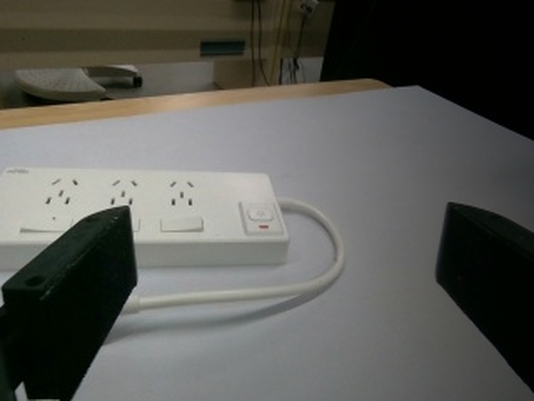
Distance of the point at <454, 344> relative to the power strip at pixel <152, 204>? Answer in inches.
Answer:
around 9.0 inches
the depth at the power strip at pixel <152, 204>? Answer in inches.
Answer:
around 10.4 inches
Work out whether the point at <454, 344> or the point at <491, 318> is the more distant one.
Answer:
the point at <454, 344>
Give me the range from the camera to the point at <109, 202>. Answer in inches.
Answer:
around 10.2 inches
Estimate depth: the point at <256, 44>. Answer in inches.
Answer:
around 65.0 inches
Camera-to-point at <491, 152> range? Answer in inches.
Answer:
around 19.9 inches
